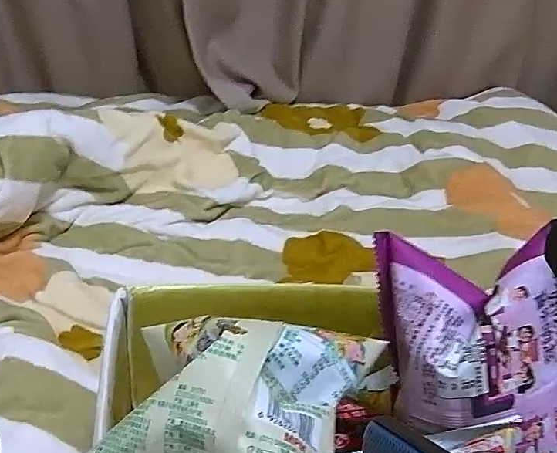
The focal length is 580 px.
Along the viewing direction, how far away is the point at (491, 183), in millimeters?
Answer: Approximately 1043 mm.
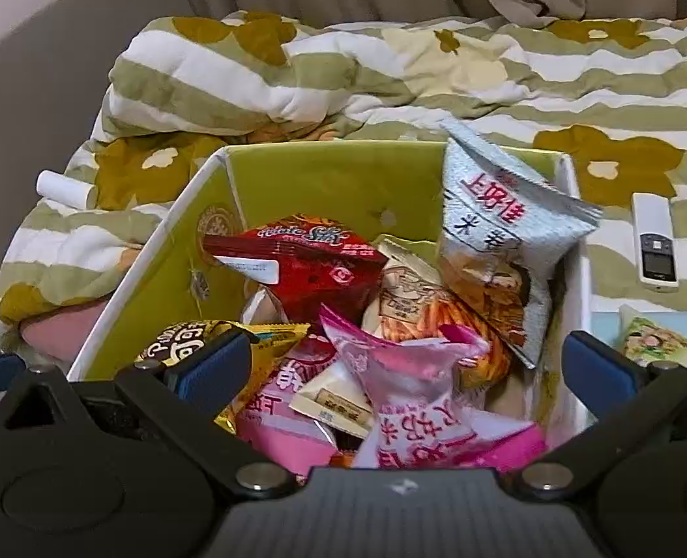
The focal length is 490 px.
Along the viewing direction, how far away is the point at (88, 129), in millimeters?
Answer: Approximately 1049 mm.
